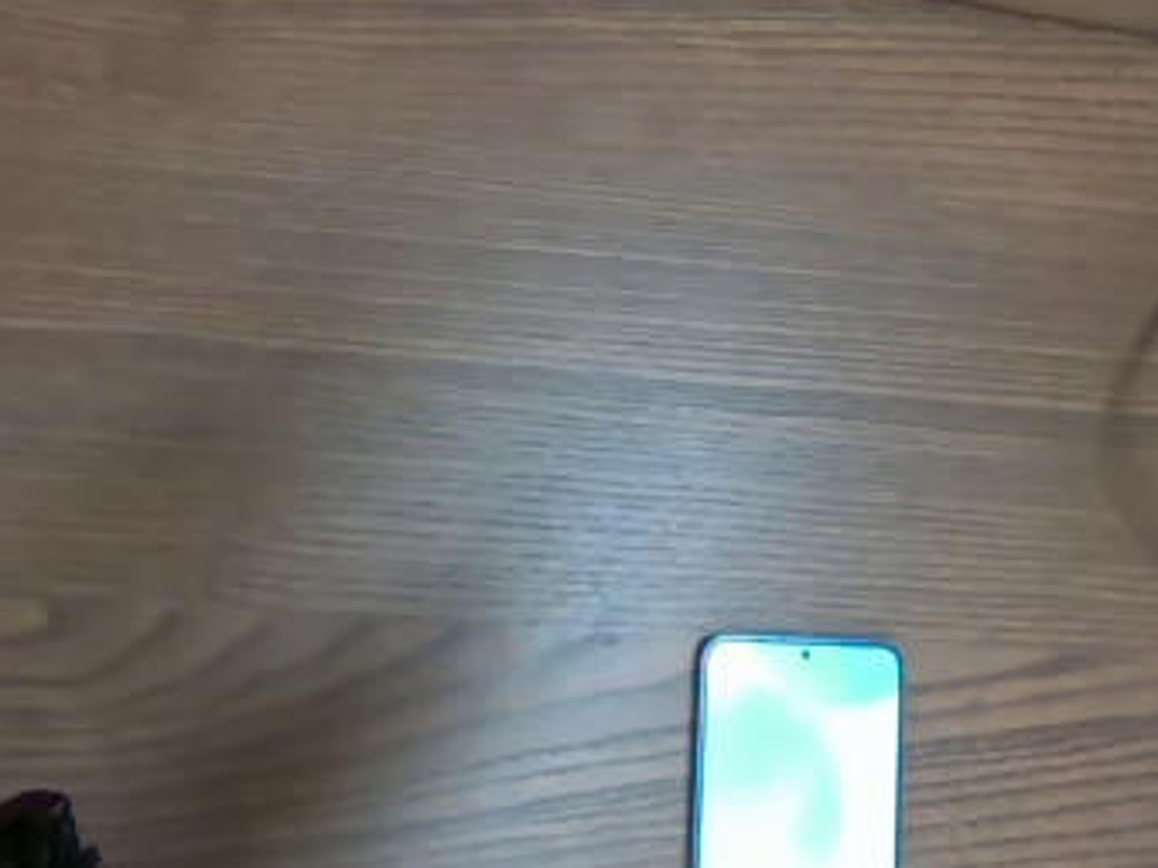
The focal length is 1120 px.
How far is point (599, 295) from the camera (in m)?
0.401
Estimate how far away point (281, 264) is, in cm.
38.0
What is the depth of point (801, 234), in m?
0.419
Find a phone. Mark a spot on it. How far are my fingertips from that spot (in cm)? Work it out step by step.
Where the fingertips would meet: pixel (613, 860), depth ≈ 9.5 cm
Phone: pixel (801, 692), depth ≈ 39.2 cm
Ahead = object depth − fingertip depth = 39.2 − 9.5 = 29.7 cm
Right of the fingertips ≈ 6.3 cm
Down from the fingertips ≈ 4.5 cm
Total distance = √(ahead² + right² + down²) = √(29.7² + 6.3² + 4.5²) = 30.7 cm
